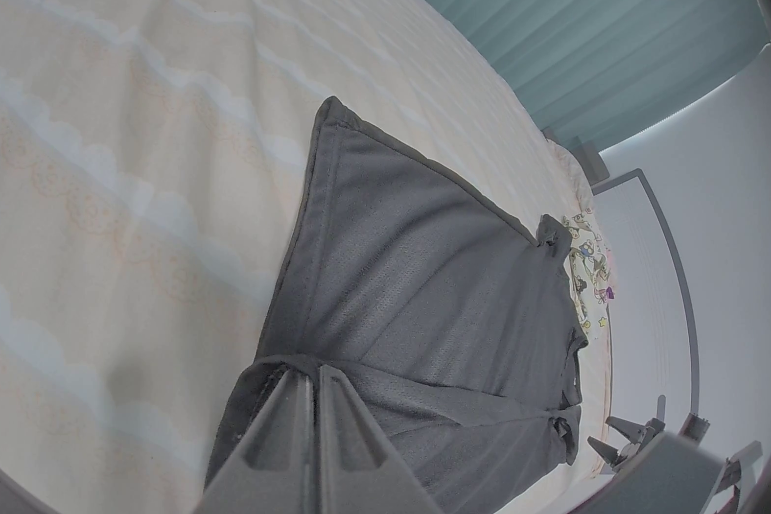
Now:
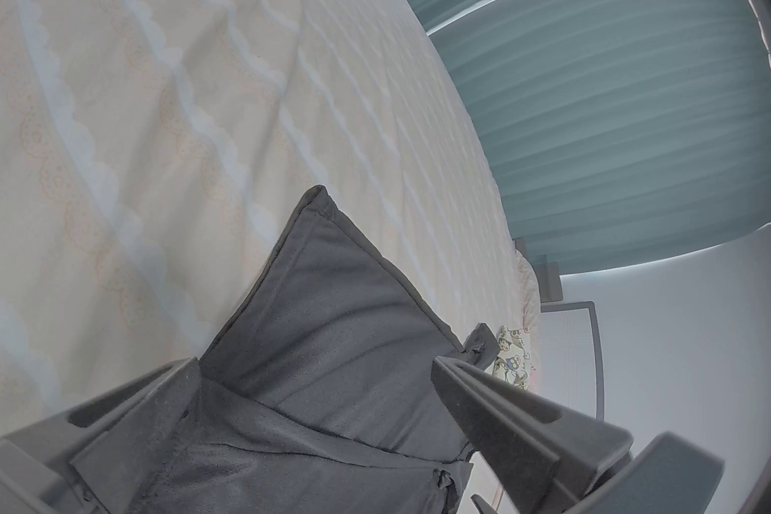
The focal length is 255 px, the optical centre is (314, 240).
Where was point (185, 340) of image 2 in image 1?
[242, 297]
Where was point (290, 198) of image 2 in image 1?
[304, 120]
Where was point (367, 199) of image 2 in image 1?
[384, 107]
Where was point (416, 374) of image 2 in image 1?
[502, 279]
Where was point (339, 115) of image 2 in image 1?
[320, 39]
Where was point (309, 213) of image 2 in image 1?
[330, 127]
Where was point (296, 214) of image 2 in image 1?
[316, 132]
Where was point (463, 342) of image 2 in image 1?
[535, 235]
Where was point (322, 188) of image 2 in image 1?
[333, 99]
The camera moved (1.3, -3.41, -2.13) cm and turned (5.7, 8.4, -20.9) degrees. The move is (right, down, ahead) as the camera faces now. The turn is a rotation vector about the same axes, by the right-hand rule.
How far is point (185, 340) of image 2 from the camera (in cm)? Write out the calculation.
In image 1: (242, 297)
Lens distortion: too large to triangulate
Estimated depth ≈ 12.2 cm
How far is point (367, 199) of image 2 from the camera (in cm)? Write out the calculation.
In image 1: (384, 107)
Lens distortion: too large to triangulate
Estimated depth ≈ 25.9 cm
